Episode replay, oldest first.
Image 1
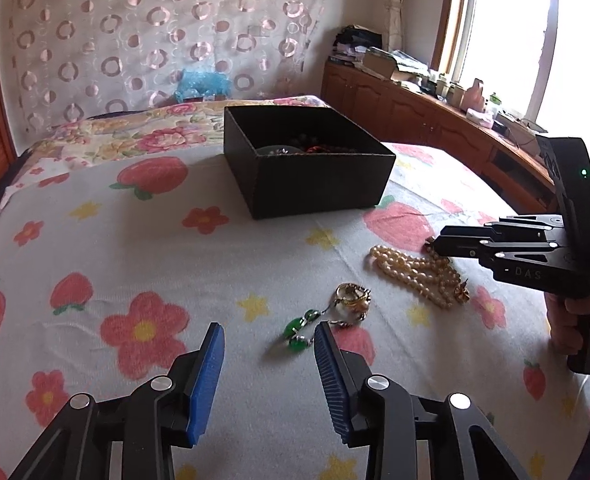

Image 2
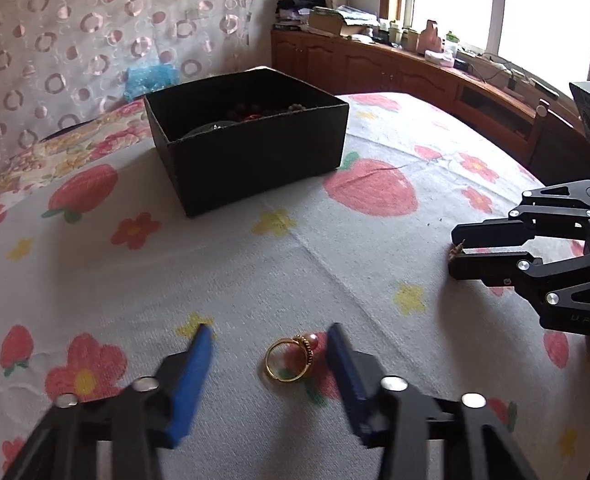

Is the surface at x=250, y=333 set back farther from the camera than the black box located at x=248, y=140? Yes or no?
No.
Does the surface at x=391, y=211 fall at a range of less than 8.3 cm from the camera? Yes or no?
No.
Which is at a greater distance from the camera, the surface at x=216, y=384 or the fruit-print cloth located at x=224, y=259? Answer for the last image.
The fruit-print cloth located at x=224, y=259.
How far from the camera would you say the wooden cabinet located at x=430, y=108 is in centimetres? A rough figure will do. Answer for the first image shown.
Around 129 cm.
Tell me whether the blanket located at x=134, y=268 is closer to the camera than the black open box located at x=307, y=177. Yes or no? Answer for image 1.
Yes.
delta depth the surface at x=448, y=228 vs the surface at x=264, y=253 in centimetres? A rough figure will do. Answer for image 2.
Around 3 cm.
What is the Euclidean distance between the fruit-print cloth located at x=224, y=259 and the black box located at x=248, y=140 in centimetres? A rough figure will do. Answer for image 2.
Around 7 cm.
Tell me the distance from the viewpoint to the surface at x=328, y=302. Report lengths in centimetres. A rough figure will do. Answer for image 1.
Around 17 cm.
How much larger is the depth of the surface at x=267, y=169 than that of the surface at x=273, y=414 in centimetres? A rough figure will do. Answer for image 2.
Around 8 cm.
